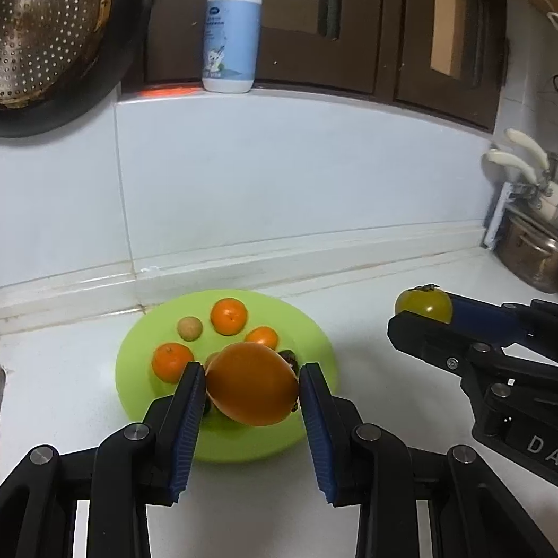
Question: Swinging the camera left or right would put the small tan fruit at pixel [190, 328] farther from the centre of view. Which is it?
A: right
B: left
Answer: A

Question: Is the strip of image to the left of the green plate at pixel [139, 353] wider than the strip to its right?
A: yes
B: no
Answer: B

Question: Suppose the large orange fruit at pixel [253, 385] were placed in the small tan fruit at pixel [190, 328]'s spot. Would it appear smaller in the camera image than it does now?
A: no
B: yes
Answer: B

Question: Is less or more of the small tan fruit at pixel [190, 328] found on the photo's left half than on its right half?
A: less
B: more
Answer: B

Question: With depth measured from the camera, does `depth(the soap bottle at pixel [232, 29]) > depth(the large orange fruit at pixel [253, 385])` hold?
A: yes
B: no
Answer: A

